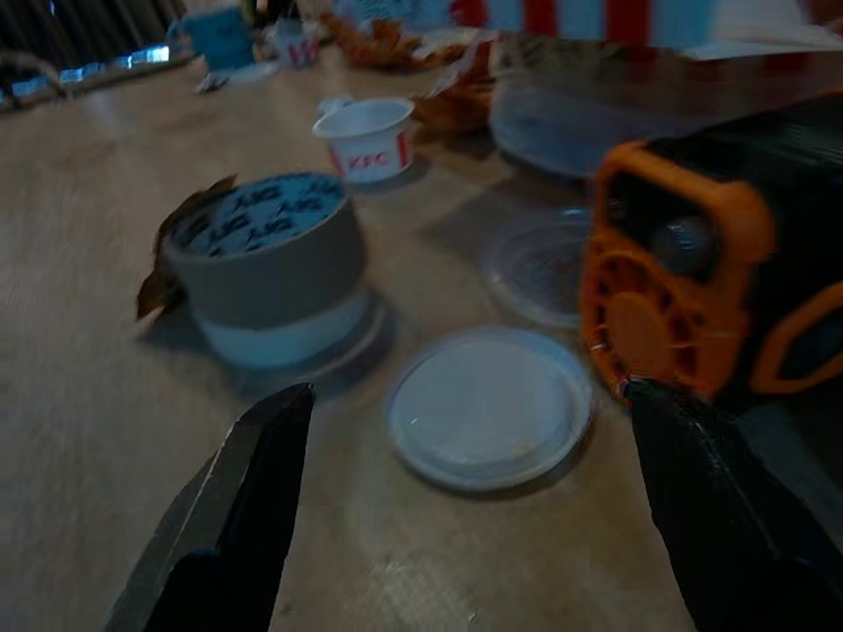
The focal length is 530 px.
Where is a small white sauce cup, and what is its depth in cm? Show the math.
Position in the image: (365, 138)
Edge pixels: (322, 140), (411, 140)
Span in pixels = 411 - 322 = 89 px
True span ≈ 6.2 cm
Distance = focal length × true span / span in pixels = 530 × 6.2 / 89 = 36.9 cm
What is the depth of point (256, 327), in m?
0.21
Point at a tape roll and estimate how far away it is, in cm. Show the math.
Position in the image: (264, 269)
Edge pixels: (189, 294), (354, 212)
Span in pixels = √((354 - 189)² + (294 - 212)²) = 184 px
True span ≈ 7.3 cm
Distance = focal length × true span / span in pixels = 530 × 7.3 / 184 = 21.0 cm
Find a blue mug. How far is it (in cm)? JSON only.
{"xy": [216, 37], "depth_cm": 76.2}
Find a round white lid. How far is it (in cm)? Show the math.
Position in the image: (489, 410)
Edge pixels: (387, 428), (592, 390)
Span in pixels = √((592 - 387)² + (428 - 390)²) = 208 px
True span ≈ 7.0 cm
Distance = focal length × true span / span in pixels = 530 × 7.0 / 208 = 17.8 cm
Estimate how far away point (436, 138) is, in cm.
40.4
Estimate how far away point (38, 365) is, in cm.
25.6
